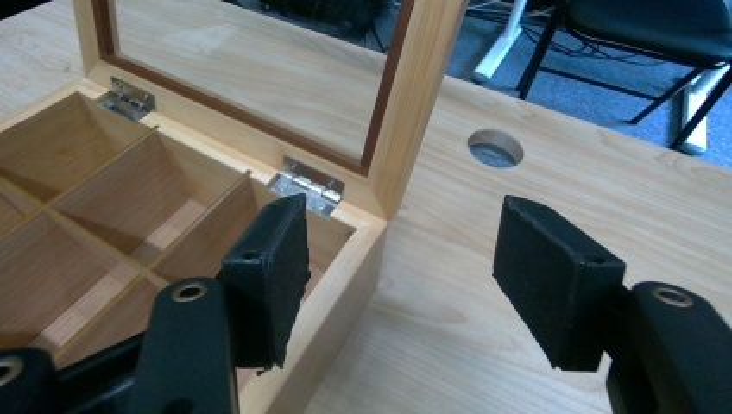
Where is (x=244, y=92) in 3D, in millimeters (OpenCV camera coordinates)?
(-116, -112, 361)

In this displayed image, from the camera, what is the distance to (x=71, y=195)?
0.19 metres

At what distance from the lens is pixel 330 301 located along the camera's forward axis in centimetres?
15.9

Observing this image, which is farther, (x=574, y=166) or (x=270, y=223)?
(x=574, y=166)

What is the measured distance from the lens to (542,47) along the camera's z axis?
1031 mm

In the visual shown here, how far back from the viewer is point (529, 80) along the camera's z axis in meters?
1.09

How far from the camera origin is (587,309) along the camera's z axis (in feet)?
0.24

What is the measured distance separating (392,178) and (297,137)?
5.7 cm

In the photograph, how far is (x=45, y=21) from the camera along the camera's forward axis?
0.42 meters

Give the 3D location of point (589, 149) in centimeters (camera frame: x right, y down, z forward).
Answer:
(20.3, -5.3, 33.6)

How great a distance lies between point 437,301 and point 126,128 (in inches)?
8.93

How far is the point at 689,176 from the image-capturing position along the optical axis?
32.1 centimetres

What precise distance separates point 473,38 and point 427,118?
1672mm

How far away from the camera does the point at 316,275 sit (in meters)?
0.24

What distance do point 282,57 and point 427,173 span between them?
21.2 cm

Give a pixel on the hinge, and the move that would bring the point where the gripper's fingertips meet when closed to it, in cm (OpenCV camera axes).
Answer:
(308, 185), offset (-3.9, -2.0, 8.5)

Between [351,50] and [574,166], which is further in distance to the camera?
[351,50]
